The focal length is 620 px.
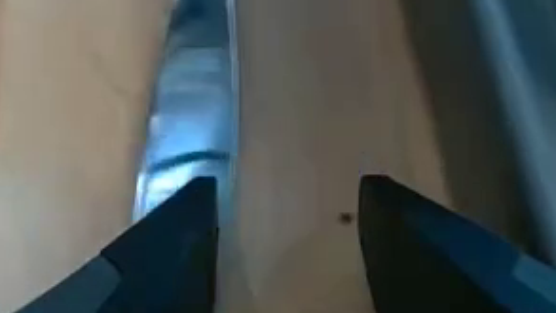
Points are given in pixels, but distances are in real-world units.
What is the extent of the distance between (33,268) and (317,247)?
5.6cm

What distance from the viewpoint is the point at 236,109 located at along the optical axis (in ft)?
0.432

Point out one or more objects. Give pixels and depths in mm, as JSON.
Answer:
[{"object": "knife", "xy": [190, 61], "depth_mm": 133}]

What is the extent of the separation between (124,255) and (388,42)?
9.3cm

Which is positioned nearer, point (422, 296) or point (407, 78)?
point (422, 296)

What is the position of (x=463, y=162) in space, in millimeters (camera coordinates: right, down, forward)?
(39, 1, 132)

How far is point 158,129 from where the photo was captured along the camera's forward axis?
126 millimetres

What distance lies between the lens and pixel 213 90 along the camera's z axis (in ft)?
0.432

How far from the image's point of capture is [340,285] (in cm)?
12.5

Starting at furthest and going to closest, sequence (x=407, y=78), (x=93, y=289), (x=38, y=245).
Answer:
(x=407, y=78), (x=38, y=245), (x=93, y=289)

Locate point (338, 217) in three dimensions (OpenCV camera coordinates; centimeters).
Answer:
(1.2, 1.2, 13.0)

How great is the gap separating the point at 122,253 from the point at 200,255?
11mm

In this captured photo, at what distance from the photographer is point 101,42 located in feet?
0.440

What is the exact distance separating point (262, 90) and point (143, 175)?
33 mm

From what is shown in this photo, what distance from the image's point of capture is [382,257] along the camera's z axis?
0.316 ft

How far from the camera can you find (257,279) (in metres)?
0.123

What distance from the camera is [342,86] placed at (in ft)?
0.460

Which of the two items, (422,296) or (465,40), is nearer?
(422,296)
